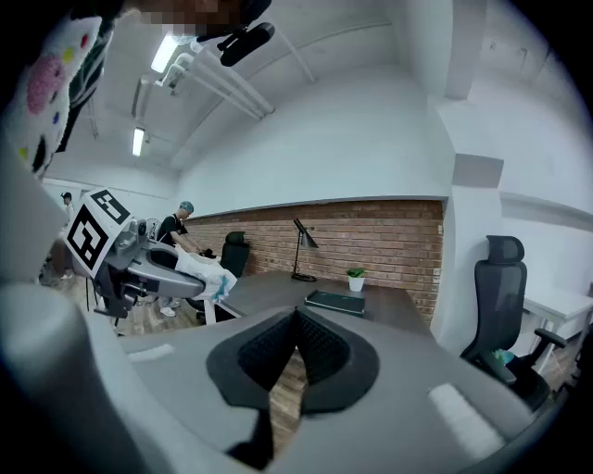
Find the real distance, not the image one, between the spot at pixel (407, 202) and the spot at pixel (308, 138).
Looks like 109 centimetres.
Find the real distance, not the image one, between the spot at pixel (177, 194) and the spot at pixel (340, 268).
Looks like 508 centimetres.
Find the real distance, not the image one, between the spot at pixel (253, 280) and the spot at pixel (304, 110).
Looks like 186 centimetres.
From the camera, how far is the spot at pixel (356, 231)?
It's roughly 111 centimetres from the lens.
